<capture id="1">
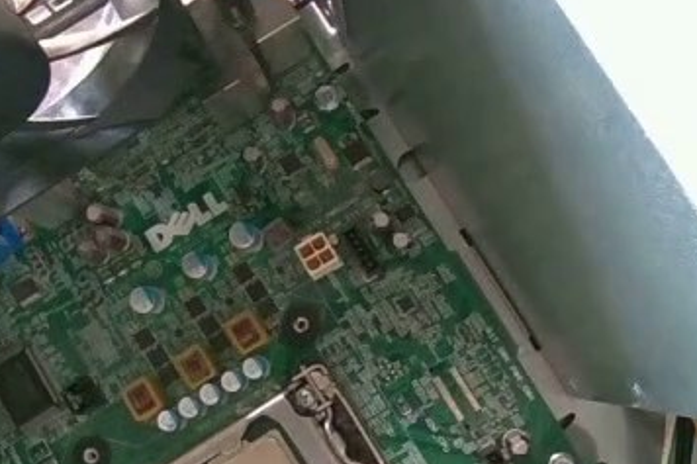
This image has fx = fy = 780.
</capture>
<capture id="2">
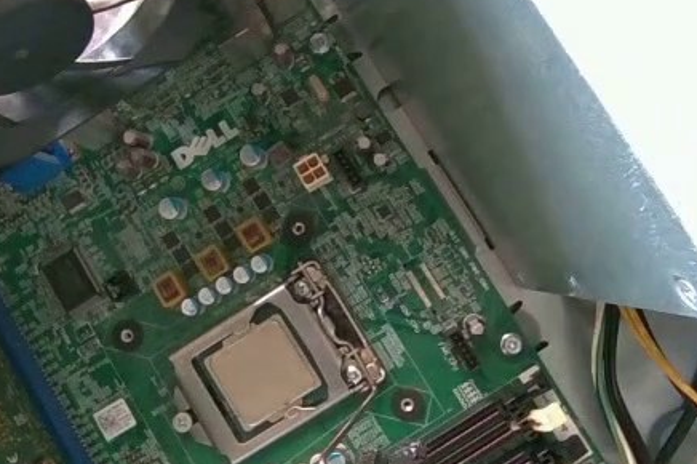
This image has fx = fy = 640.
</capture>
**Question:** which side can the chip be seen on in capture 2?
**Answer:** Left.

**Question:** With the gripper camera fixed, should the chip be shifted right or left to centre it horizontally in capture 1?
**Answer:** Right.

